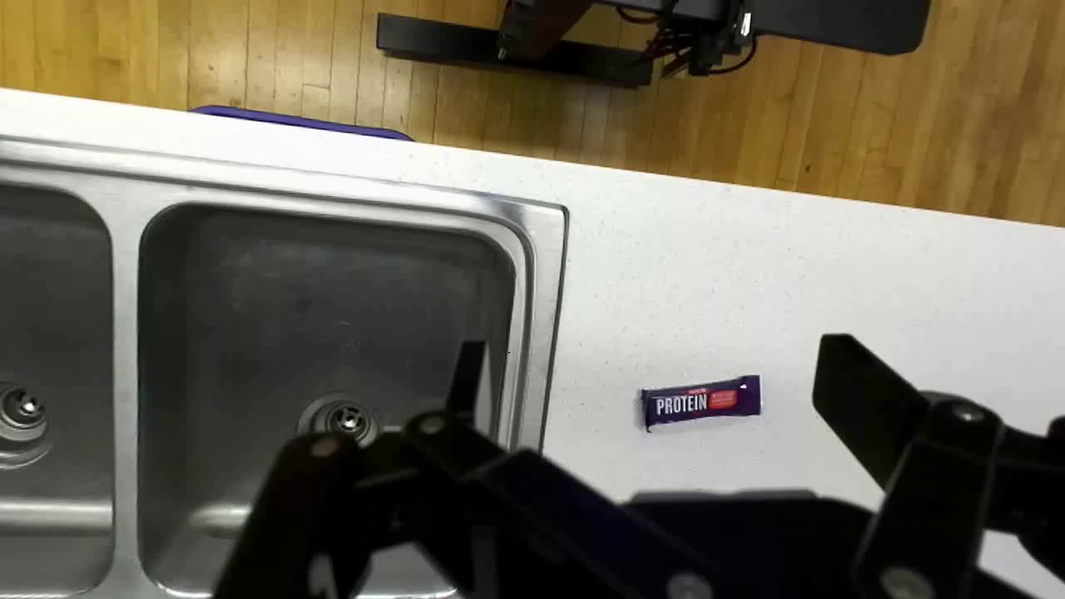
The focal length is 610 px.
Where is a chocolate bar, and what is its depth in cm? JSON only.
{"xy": [703, 403], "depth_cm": 67.5}
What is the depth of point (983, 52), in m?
1.578
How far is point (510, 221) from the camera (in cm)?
61.3
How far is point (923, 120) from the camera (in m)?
1.588
